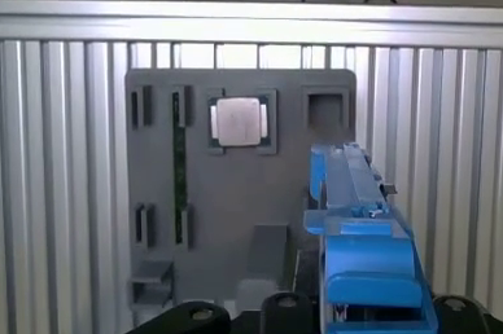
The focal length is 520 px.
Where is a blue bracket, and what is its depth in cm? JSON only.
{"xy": [380, 328], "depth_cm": 10.0}
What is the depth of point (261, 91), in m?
0.452
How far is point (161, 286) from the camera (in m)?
0.453
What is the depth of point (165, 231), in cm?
46.1
